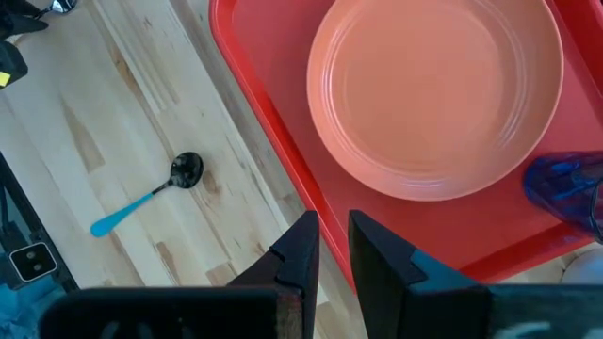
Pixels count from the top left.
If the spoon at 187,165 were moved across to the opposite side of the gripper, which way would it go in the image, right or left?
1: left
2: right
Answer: 2: right
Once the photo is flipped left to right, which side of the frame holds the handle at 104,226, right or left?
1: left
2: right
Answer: 2: right
